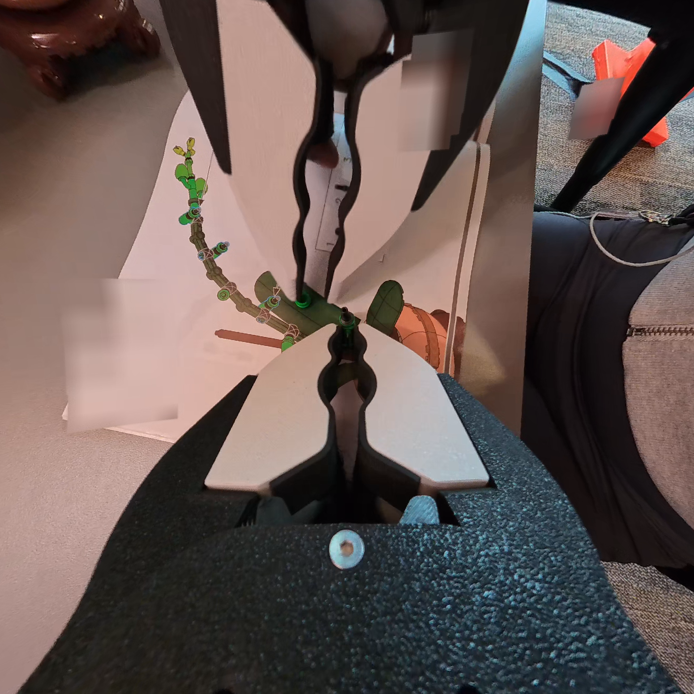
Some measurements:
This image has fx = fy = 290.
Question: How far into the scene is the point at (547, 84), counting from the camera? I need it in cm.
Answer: 108.5 centimeters

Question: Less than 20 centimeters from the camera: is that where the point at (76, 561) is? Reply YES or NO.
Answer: YES

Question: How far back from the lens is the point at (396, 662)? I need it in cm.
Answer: 3.9 centimeters

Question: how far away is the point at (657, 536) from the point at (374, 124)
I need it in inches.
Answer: 14.3 inches

